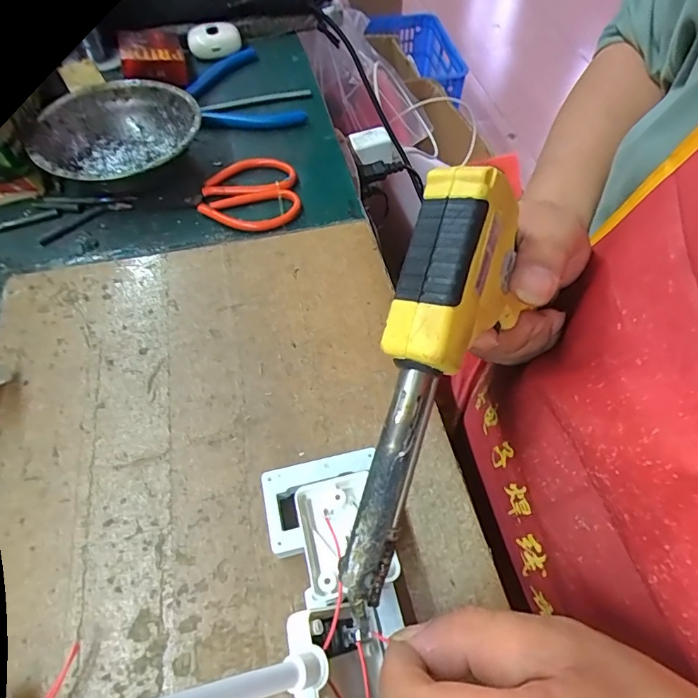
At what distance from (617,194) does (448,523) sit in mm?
198

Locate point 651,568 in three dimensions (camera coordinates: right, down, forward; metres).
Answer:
(0.114, 0.083, 0.176)

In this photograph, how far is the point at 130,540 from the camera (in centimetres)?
23.2

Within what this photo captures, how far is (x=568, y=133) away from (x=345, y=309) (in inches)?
8.06

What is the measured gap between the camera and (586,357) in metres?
0.230

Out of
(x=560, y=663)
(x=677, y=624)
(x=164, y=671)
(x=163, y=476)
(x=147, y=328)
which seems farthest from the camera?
(x=147, y=328)

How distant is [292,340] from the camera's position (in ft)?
0.980

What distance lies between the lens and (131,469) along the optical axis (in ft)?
0.826

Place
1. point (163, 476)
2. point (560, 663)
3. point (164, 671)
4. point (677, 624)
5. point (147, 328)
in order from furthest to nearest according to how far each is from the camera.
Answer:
point (147, 328) → point (163, 476) → point (164, 671) → point (677, 624) → point (560, 663)

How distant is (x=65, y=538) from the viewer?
9.14 inches

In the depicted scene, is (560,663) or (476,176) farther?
(476,176)

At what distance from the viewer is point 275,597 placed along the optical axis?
0.220m

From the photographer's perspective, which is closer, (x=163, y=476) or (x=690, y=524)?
(x=690, y=524)

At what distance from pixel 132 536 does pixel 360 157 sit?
16.51 inches

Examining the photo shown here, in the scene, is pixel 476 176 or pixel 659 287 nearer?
pixel 476 176

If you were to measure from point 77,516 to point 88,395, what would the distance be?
70mm

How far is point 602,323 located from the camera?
0.763 ft

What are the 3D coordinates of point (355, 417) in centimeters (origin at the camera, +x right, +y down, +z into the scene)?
(0.4, 3.9, 26.9)

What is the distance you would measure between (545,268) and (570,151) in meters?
0.155

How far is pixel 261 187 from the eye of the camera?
0.369 metres

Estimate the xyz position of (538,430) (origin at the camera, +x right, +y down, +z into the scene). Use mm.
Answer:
(96, 41, 237)

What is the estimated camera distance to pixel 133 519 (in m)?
0.238

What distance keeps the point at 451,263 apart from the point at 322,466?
0.123 metres
